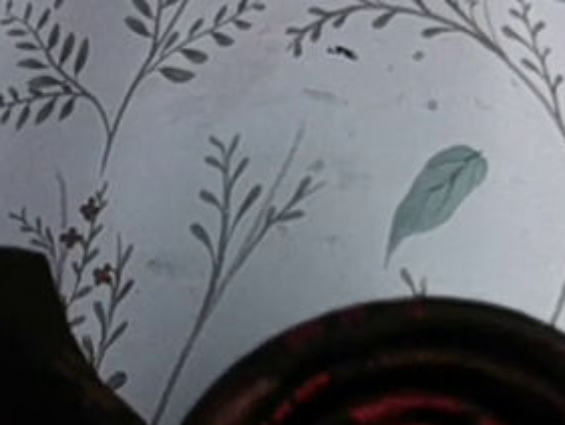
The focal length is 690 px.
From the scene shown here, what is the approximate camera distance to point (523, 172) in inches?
4.90

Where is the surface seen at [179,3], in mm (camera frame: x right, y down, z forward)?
(-22, -44, 141)

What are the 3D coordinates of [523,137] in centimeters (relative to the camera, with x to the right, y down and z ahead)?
(4.6, -1.5, 12.7)

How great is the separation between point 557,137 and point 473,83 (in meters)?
0.020

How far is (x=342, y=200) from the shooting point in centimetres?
12.5

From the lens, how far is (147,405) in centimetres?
11.5

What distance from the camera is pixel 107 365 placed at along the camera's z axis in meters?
0.117

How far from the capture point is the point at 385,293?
118mm

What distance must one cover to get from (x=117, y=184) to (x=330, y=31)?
0.170ft

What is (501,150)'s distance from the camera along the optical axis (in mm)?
126

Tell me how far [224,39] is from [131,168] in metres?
0.032

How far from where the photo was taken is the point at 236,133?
130 millimetres

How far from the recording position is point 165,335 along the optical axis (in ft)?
0.389

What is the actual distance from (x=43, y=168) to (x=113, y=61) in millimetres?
26

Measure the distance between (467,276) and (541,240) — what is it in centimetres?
1.6

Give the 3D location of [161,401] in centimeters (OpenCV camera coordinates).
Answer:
(-2.1, 3.2, 11.5)

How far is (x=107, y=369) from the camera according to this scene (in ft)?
0.385
